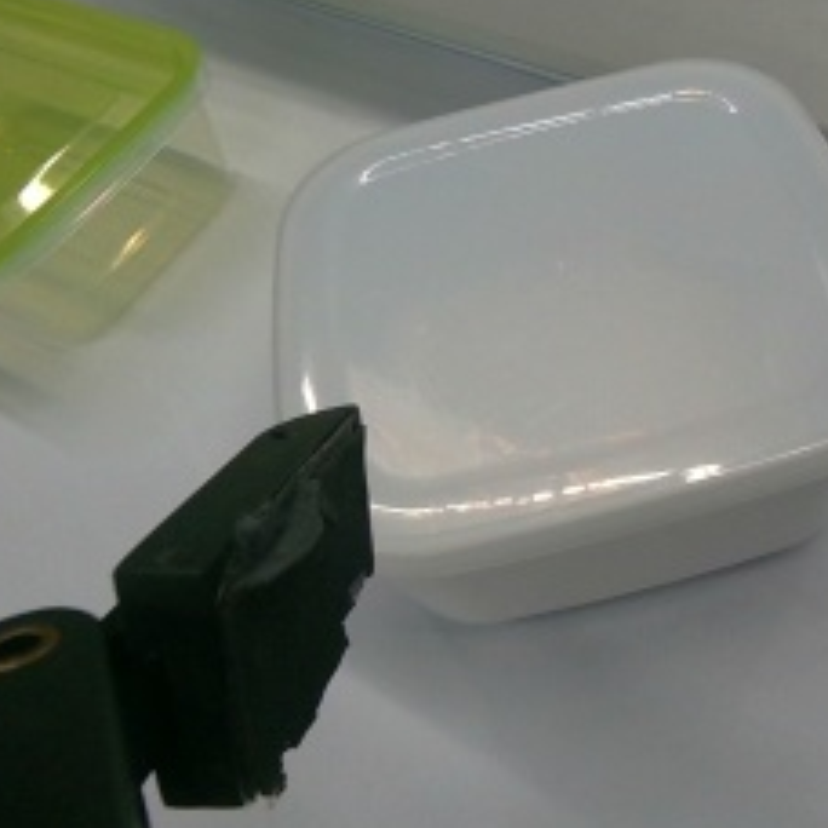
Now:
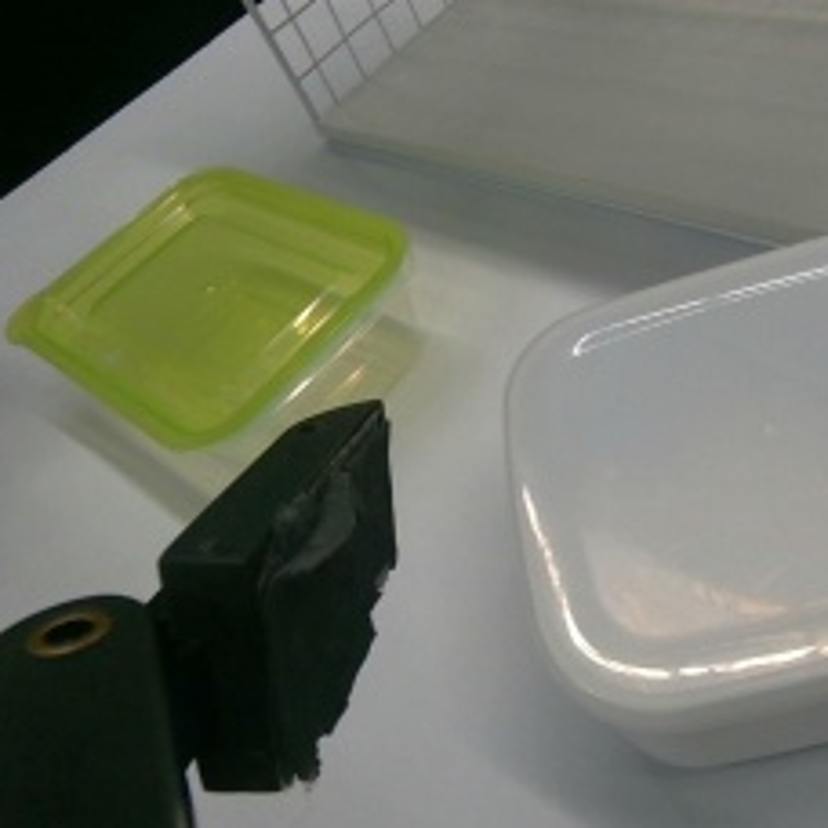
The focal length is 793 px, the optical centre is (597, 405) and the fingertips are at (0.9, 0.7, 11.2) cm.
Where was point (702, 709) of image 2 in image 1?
[463, 552]
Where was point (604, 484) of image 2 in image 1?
[378, 321]
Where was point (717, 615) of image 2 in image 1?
[481, 454]
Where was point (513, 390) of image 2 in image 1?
[289, 221]
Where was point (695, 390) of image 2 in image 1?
[485, 224]
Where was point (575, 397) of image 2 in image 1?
[356, 231]
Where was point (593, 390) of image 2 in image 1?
[377, 223]
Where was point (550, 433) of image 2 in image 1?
[323, 267]
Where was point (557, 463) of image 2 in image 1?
[329, 299]
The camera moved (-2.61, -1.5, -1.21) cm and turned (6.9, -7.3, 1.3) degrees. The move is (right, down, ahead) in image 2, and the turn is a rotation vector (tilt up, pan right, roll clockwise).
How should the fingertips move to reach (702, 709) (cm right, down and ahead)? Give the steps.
Same point in image 1: (463, 552)
Lens distortion: small
With the camera's turn undone = (463, 552) rotated by (-6.9, 7.3, -1.3) degrees = (567, 653)
Disparity in x = 567 - 702 = -135 px
Pixels from centre = 567 - 597 = -30 px
Depth = (focal length * move right - pixels from centre * move ahead) / disparity = (793 * (-2.61) - (-30) * (-1.21)) / (-135) = (-2069.73 - 36.3) / (-135) = -2106.03 / (-135) = 15.6 cm
Right of the camera = (x - centre x) * depth / focal length = (702 - 597) * 15.6 / 793 = 2.1 cm
Down from the camera = (y - centre y) * depth / focal length = (709 - 405) * 15.6 / 793 = 6.0 cm
From the fingertips = (right, down, depth) - fingertips = (2.1, 6.0, 15.6) - (0.9, 0.7, 11.2) = (1.2, 5.3, 4.4) cm
Between the fingers? no
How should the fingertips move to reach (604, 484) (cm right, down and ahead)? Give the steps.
Same point in image 1: (378, 321)
Lens distortion: small
With the camera's turn undone = (378, 321) rotated by (-6.9, 7.3, -1.3) degrees = (484, 422)
Disparity in x = 484 - 604 = -120 px
Pixels from centre = 484 - 597 = -113 px
Depth = (focal length * move right - pixels from centre * move ahead) / disparity = (793 * (-2.61) - (-113) * (-1.21)) / (-120) = (-2069.73 - 136.73) / (-120) = -2206.46 / (-120) = 18.4 cm
Right of the camera = (x - centre x) * depth / focal length = (604 - 597) * 18.4 / 793 = 0.2 cm
Down from the camera = (y - centre y) * depth / focal length = (484 - 405) * 18.4 / 793 = 1.8 cm
From the fingertips = (right, down, depth) - fingertips = (0.2, 1.8, 18.4) - (0.9, 0.7, 11.2) = (-0.7, 1.1, 7.2) cm
Between the fingers? no
